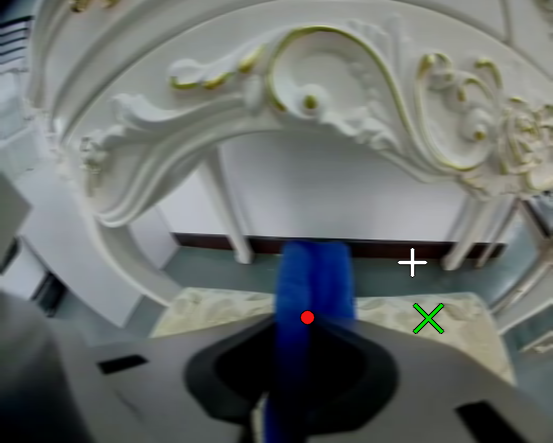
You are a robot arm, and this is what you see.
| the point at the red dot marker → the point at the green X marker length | 10 centimetres. |
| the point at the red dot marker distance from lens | 9 centimetres. |
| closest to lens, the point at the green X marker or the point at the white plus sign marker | The point at the green X marker. |
